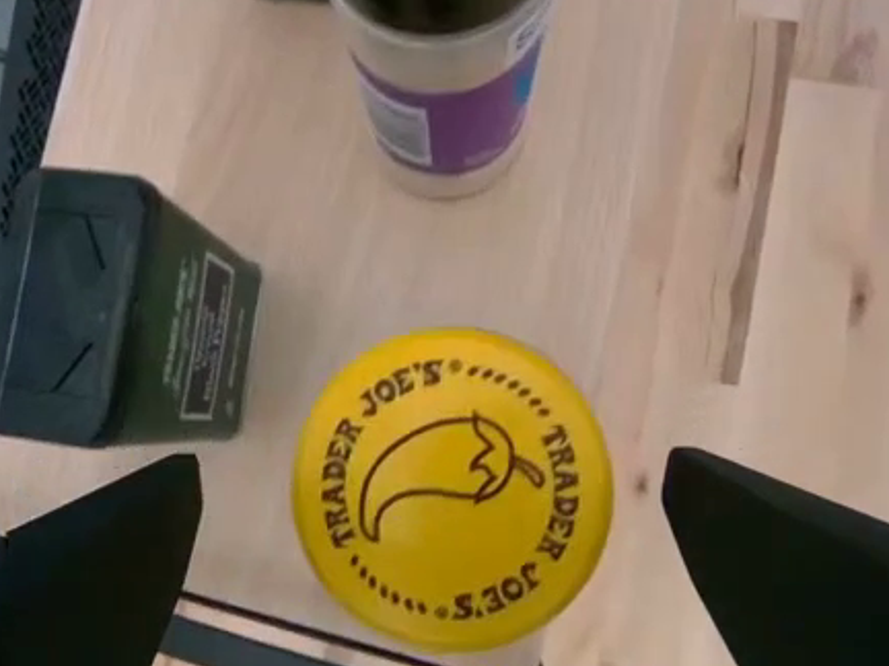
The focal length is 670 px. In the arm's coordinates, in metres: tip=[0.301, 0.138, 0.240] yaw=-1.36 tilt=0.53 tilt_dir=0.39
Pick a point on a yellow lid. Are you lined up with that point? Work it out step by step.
Yellow lid: at (455, 496)
Spot straight below the gripper: (443, 482)
Gap right in the image ≈ 0.002 m
Gap up in the image ≈ -0.002 m
Image right, in the arm's axes = (cos(yaw), sin(yaw)) = (cos(-1.36), sin(-1.36)) = (0.209, -0.978)
Image up, in the arm's axes = (-sin(yaw), cos(yaw)) = (0.978, 0.209)
Move = gap right × image right + gap up × image up = 0.002 × (0.209, -0.978) + (-0.002) × (0.978, 0.209) = (-0.002, -0.002) m
Goal = tip + move = (0.301, 0.138) + (-0.002, -0.002) = (0.299, 0.136) m
Distance to move = √((-0.002)² + (-0.002)²) = 0.003 m
Lined up (within 0.02 m)? 0.003 < 0.02, so yes
